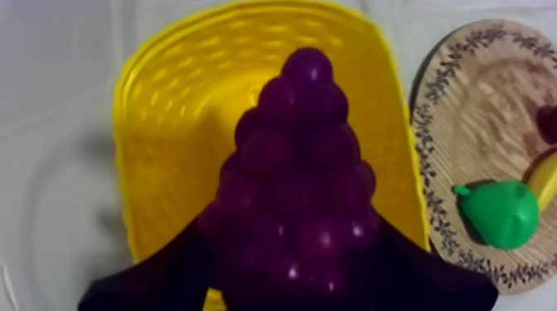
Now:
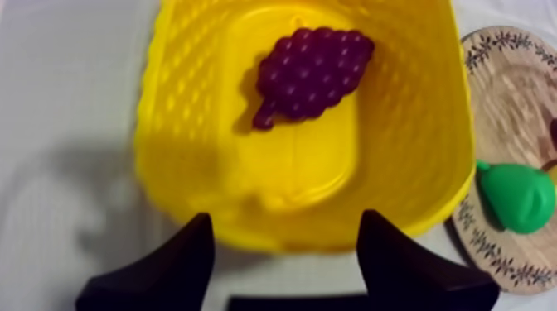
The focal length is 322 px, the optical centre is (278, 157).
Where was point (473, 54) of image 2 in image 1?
[443, 70]
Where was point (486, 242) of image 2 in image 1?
[474, 259]
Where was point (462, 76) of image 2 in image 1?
[411, 164]
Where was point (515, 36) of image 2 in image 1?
[487, 31]
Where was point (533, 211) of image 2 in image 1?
[513, 233]
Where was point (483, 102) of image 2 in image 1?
[459, 121]
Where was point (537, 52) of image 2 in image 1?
[514, 40]
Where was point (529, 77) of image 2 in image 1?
[508, 71]
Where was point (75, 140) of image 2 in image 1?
[91, 247]
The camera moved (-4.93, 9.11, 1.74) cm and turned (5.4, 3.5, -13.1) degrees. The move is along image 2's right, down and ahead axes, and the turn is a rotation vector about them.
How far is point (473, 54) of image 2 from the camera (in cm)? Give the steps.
In image 1: (443, 70)
Lens distortion: too large to triangulate
Depth by eye ≈ 29.3 cm
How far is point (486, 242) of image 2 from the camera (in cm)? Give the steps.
In image 1: (474, 259)
Lens distortion: too large to triangulate
Depth by eye ≈ 26.2 cm
